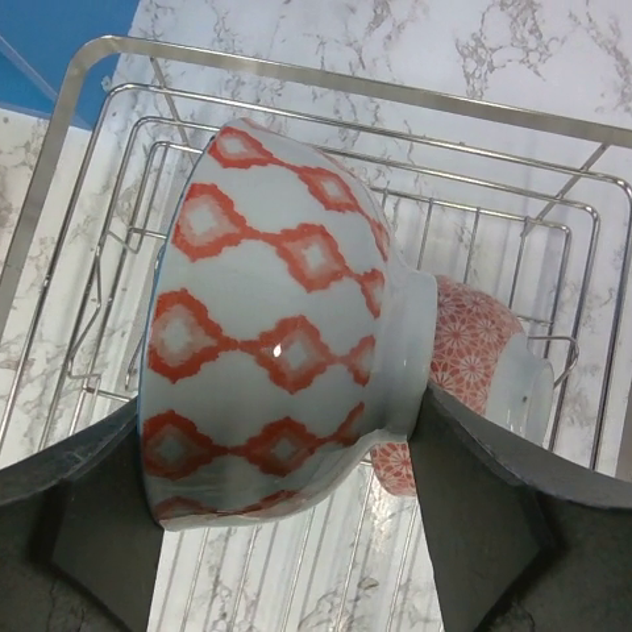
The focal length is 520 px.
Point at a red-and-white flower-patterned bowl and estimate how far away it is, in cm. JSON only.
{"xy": [289, 352], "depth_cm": 10.2}
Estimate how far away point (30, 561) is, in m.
0.064
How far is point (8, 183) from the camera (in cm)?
38.0
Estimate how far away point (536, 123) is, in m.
0.245
